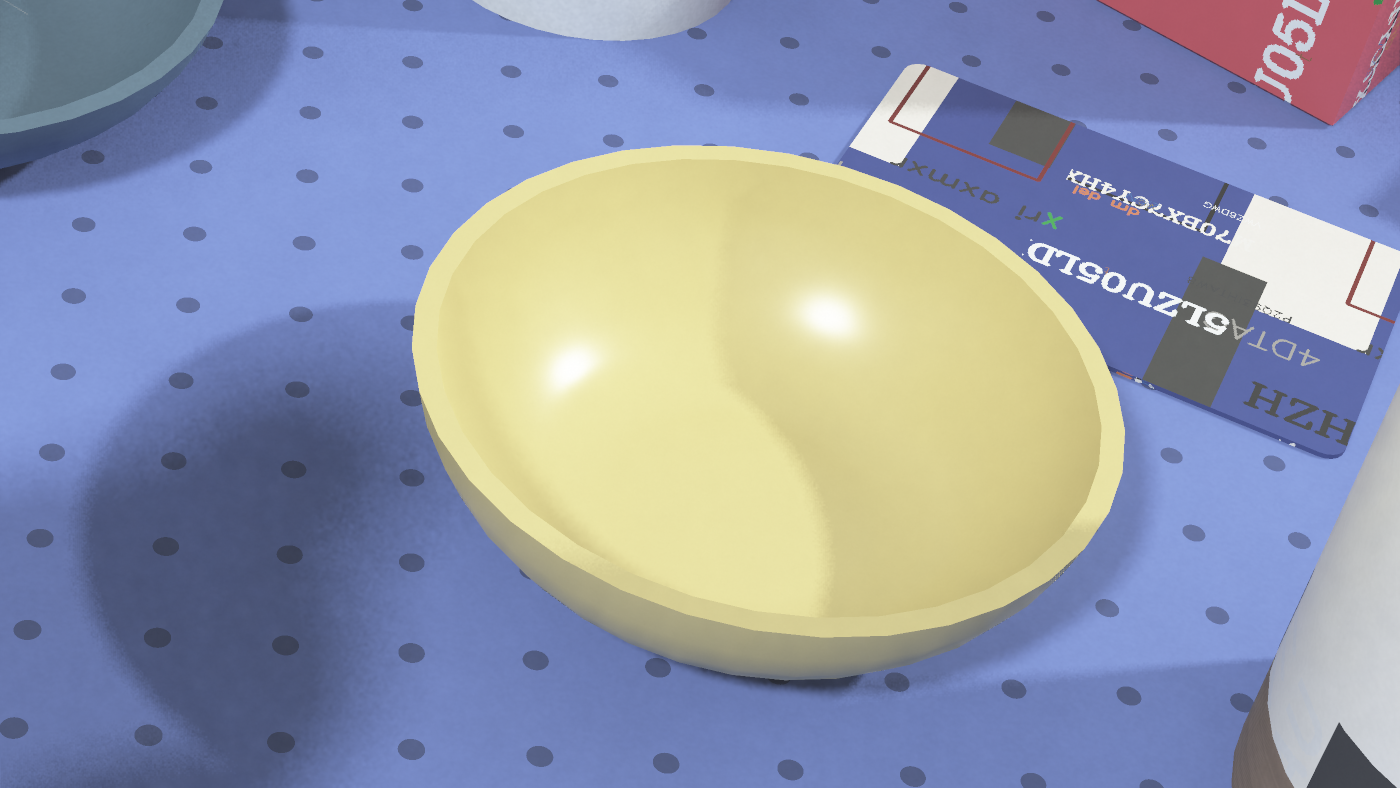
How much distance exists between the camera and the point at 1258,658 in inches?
14.20

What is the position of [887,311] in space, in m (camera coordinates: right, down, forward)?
(0.025, -0.011, 0.377)

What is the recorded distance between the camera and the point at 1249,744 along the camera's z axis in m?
0.338

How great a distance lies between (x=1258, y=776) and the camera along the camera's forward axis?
333 millimetres

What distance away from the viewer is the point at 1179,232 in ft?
1.394

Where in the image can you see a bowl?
(763, 409)

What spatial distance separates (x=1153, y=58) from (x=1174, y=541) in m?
0.116

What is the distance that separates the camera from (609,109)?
42.4 centimetres

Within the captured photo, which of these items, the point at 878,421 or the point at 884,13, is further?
the point at 884,13

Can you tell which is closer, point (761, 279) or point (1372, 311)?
point (761, 279)

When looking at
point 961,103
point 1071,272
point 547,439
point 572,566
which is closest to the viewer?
point 572,566

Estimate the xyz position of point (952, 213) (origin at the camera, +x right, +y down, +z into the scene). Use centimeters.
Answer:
(3.4, -2.4, 37.3)

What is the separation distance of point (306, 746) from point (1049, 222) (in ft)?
0.508

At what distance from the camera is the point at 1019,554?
0.345 meters

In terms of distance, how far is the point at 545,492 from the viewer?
13.89 inches

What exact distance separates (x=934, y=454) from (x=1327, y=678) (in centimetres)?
7.1

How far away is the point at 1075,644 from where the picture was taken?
357 millimetres

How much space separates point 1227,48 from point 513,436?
0.165 metres
